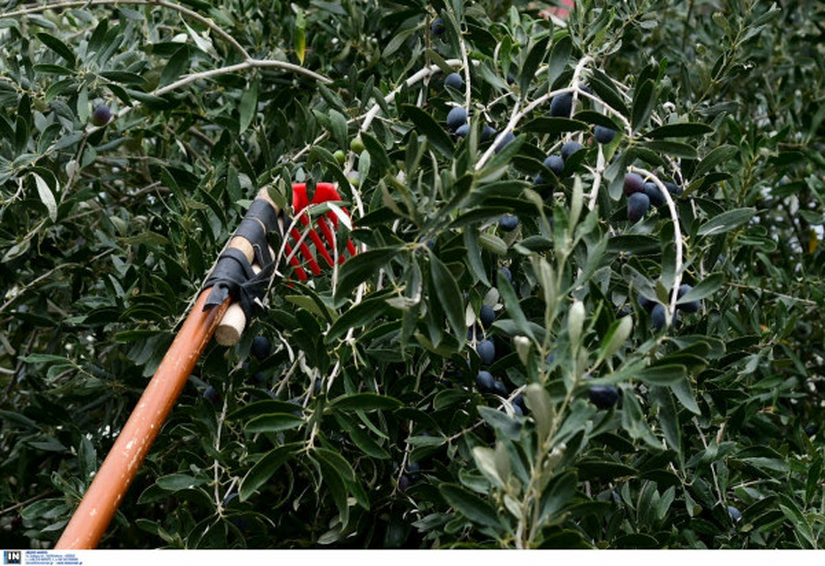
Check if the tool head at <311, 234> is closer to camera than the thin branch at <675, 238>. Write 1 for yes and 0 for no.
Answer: 0
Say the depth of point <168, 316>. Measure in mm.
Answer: About 1434 millimetres
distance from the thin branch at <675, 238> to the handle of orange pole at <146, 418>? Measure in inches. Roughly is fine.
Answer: About 18 inches
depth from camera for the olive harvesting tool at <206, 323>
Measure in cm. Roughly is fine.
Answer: About 126 centimetres
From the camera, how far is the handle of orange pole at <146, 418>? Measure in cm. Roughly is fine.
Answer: About 120 centimetres
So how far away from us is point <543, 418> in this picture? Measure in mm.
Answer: About 1010 millimetres
